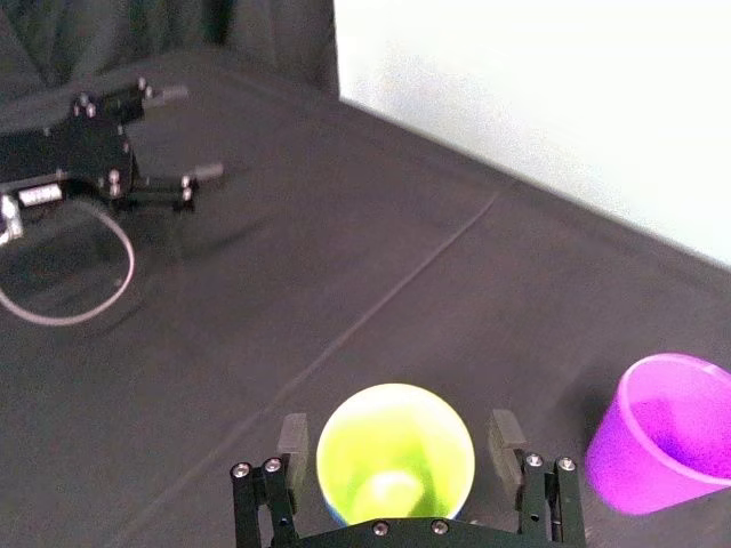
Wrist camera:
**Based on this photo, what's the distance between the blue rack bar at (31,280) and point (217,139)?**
not in frame

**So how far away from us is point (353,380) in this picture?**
31.3 cm

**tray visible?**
nope

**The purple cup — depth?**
25.6 cm

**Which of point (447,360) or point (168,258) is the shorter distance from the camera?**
point (447,360)

